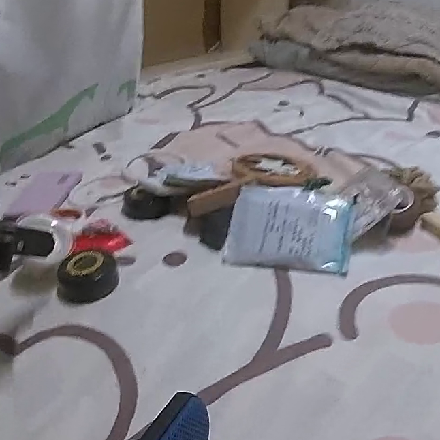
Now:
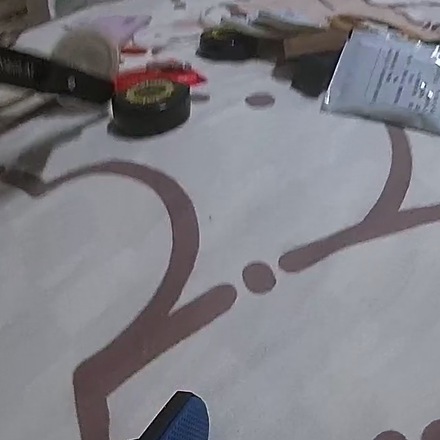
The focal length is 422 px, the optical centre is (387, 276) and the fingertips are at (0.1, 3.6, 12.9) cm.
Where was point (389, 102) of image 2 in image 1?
[273, 250]
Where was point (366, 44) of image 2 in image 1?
[252, 199]
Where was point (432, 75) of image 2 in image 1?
[307, 219]
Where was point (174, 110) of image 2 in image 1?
[106, 278]
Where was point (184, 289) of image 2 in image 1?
[131, 424]
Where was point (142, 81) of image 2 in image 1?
[78, 253]
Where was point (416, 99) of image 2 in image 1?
[295, 244]
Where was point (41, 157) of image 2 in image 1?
[10, 322]
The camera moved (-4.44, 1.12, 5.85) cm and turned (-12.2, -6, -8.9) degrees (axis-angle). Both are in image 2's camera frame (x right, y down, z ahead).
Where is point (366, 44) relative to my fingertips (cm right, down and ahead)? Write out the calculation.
Same point in image 1: (252, 199)
Lens distortion: too large to triangulate
Depth by eye ≈ 24.5 cm
Right of the camera ≈ -1.4 cm
Down from the camera ≈ -15.1 cm
From the fingertips = (right, down, depth) − fingertips = (-1.4, -15.1, 24.5) − (0.1, 3.6, 12.9) = (-1.5, -18.7, 11.6) cm
Between the fingers? no
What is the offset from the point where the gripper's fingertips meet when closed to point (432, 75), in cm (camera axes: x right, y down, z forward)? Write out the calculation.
Same point in image 1: (307, 219)
Lens distortion: too large to triangulate
Depth by eye ≈ 24.0 cm
Right of the camera ≈ 2.8 cm
Down from the camera ≈ -12.5 cm
From the fingertips = (right, down, depth) − fingertips = (2.8, -12.5, 24.0) − (0.1, 3.6, 12.9) = (2.7, -16.1, 11.1) cm
Between the fingers? no
